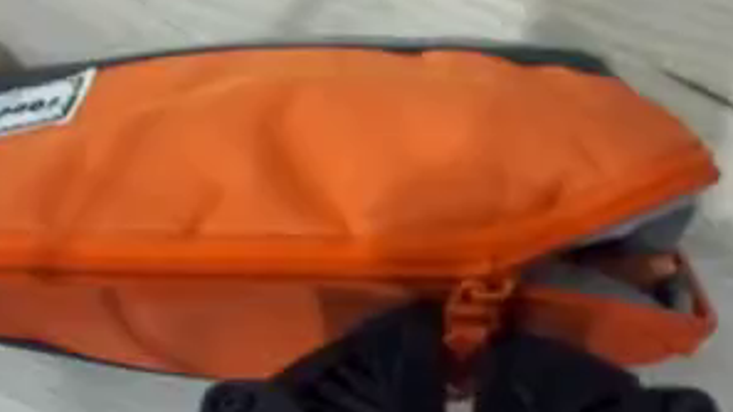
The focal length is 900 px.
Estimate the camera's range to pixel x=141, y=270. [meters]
0.186 meters
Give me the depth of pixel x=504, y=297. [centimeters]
19.7 centimeters
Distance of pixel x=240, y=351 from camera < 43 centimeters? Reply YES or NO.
YES
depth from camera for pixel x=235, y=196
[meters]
0.194 meters
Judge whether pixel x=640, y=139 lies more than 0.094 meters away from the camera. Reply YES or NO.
YES
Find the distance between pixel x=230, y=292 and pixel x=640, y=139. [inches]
3.9 inches
